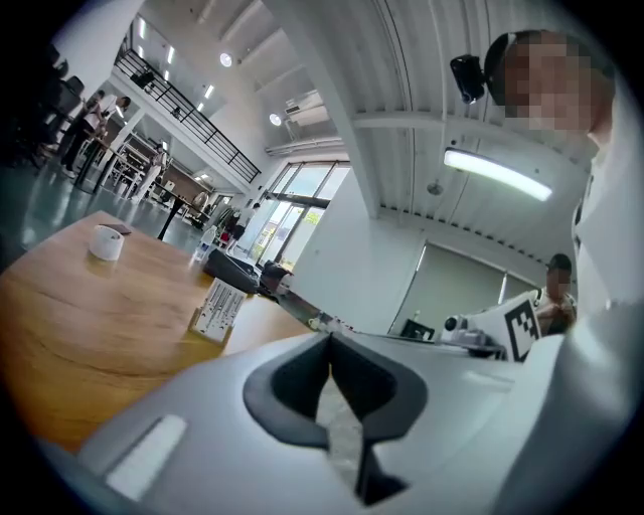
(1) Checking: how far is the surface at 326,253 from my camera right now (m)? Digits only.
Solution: 3.23
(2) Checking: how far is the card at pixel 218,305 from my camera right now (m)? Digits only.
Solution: 0.31
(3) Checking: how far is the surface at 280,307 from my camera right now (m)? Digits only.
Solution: 0.85
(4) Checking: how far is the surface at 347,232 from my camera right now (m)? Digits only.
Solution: 3.20
